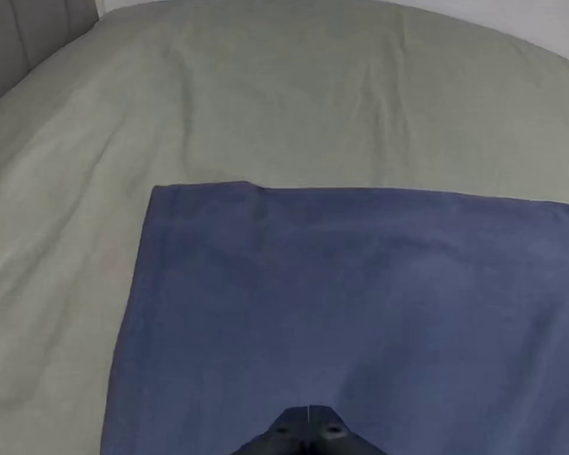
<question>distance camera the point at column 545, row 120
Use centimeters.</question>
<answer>34 cm</answer>
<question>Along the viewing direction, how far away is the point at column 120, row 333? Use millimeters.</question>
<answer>158 mm</answer>
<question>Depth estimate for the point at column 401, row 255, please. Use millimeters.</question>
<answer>193 mm</answer>
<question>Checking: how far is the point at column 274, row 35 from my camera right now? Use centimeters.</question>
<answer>44 cm</answer>
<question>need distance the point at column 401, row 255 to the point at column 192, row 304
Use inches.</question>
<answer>5 in</answer>
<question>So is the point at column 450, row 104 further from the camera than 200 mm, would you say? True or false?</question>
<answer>true</answer>
